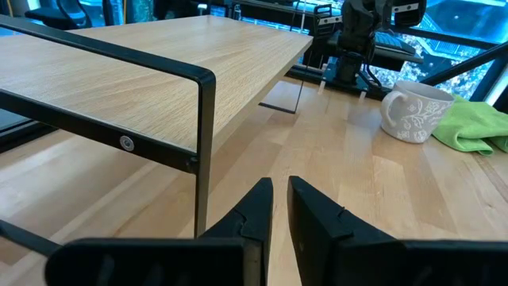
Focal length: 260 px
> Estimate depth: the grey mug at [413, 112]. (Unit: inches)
18.5 inches
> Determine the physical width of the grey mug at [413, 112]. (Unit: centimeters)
10.8 centimeters
